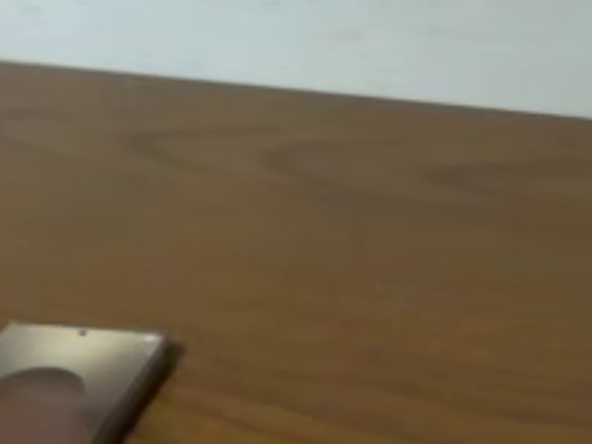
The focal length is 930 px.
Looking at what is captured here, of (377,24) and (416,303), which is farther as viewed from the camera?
(377,24)

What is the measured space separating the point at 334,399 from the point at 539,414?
80 millimetres

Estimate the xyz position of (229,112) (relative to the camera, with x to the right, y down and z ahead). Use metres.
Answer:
(-0.040, -0.071, 0.625)

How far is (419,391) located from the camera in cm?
36.4

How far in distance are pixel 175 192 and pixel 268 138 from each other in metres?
0.080

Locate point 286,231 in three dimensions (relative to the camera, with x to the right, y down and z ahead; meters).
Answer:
(-0.003, 0.005, 0.484)

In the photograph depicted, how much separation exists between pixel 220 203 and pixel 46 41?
0.859 feet

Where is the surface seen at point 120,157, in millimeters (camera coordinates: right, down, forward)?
(-99, -37, 576)

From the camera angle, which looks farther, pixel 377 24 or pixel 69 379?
pixel 377 24

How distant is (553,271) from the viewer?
0.428m

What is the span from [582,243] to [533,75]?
0.171 m

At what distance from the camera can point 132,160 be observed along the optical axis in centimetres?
57.0

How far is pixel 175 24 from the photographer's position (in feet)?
2.167

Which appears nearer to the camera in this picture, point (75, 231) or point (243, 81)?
point (75, 231)

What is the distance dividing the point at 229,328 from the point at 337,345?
0.050 meters

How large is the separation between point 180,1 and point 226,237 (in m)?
0.231

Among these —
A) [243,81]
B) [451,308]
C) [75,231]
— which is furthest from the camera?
[243,81]

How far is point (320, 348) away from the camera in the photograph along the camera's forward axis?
0.394 meters

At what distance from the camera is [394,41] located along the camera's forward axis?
606 millimetres

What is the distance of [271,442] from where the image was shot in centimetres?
34.8

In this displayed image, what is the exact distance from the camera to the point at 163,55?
0.677 metres

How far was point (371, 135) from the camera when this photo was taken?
0.579m

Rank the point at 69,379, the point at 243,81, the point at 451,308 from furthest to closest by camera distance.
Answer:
the point at 243,81 → the point at 451,308 → the point at 69,379
